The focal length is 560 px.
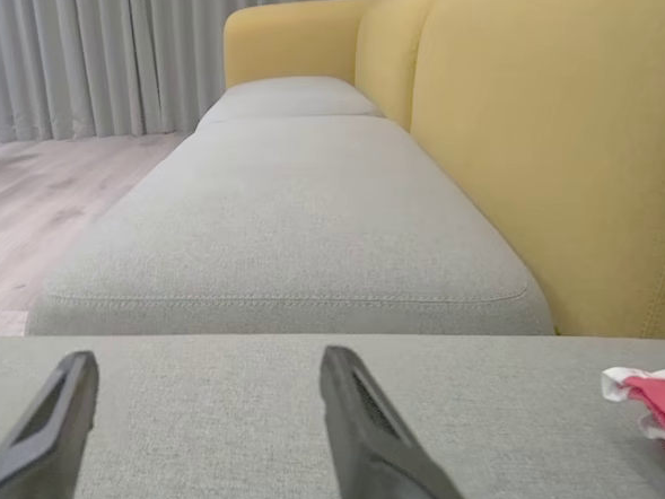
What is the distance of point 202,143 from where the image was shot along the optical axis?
1.165 meters

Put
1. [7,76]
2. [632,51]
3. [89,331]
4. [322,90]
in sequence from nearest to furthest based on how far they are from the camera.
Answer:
[89,331], [632,51], [322,90], [7,76]

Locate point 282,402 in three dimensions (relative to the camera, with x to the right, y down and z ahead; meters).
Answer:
(-0.027, 0.086, 0.310)

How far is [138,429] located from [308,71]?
2625 mm

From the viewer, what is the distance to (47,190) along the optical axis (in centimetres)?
228.2

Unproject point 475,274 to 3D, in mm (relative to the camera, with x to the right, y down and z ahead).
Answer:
(138, 27, 599)

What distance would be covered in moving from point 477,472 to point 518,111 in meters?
0.654

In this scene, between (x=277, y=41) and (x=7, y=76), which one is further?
(x=7, y=76)

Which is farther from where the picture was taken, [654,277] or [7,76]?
[7,76]

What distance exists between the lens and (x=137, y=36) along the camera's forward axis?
339.3 cm

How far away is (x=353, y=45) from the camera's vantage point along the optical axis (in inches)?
104.92

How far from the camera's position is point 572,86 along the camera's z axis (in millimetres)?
693

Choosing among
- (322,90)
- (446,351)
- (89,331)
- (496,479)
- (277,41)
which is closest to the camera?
(496,479)

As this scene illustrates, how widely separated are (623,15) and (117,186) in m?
2.053

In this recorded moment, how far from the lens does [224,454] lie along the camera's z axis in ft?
0.855

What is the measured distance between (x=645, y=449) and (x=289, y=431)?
0.569 ft

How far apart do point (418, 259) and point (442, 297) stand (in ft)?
0.192

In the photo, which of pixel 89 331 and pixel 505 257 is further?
pixel 505 257

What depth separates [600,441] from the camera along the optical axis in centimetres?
30.1

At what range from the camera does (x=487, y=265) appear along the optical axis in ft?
2.035

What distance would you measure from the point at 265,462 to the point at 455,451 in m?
0.093

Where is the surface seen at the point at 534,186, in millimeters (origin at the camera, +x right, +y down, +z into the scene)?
(237, -72, 755)

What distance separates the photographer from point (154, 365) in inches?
13.78
